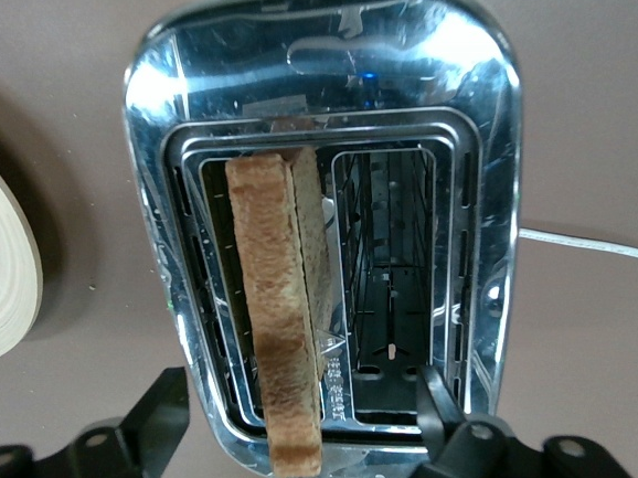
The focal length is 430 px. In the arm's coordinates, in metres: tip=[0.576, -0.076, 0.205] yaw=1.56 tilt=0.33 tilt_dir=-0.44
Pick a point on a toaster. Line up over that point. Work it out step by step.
Toaster: pixel (385, 73)
Spot straight below the gripper: (302, 376)
Error right in the image ≈ 0.027 m
Error up in the image ≈ 0.108 m
Image right, in the arm's axes = (cos(yaw), sin(yaw)) = (cos(1.56), sin(1.56)) = (0.011, 1.000)
Image up, in the arm's axes = (-sin(yaw), cos(yaw)) = (-1.000, 0.011)
Move = error right * image right + error up * image up = 0.027 * (0.011, 1.000) + 0.108 * (-1.000, 0.011) = (-0.108, 0.028) m
Target = tip + move = (0.576, -0.076) + (-0.108, 0.028) = (0.468, -0.048) m
Length of the move = sqrt((-0.108)^2 + 0.028^2) = 0.112 m
Lined up before the move (within 0.02 m)? 0.112 >= 0.02, so no
